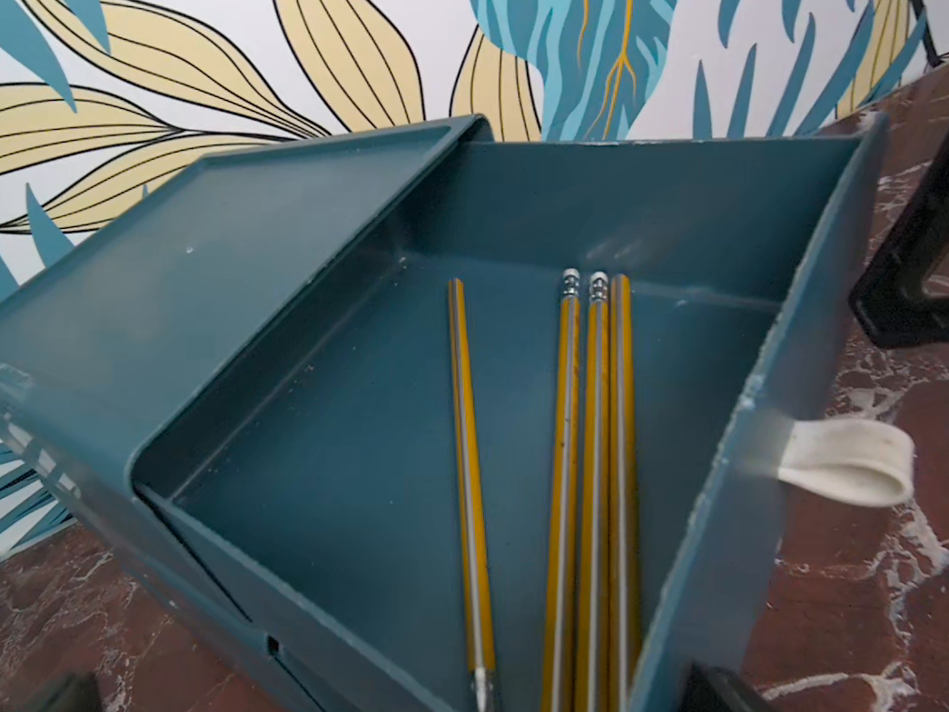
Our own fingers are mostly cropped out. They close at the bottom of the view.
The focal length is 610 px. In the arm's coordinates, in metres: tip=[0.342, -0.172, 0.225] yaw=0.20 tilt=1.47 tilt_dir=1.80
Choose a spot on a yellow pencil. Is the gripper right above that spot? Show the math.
Yellow pencil: at (477, 595)
Where the gripper would land: (396, 705)
Offset right in the picture ≈ 0.006 m
Offset up in the picture ≈ 0.057 m
Picture right, in the arm's axes = (cos(yaw), sin(yaw)) = (cos(0.20), sin(0.20)) = (0.980, 0.199)
Picture up, in the arm's axes = (-sin(yaw), cos(yaw)) = (-0.199, 0.980)
Move = offset right * picture right + offset up * picture up = 0.006 * (0.980, 0.199) + 0.057 * (-0.199, 0.980) = (-0.005, 0.057) m
Target = tip + move = (0.342, -0.172) + (-0.005, 0.057) = (0.337, -0.115) m
Distance to move = sqrt((-0.005)^2 + 0.057^2) = 0.057 m
Lined up (within 0.02 m)? 0.057 >= 0.02, so no
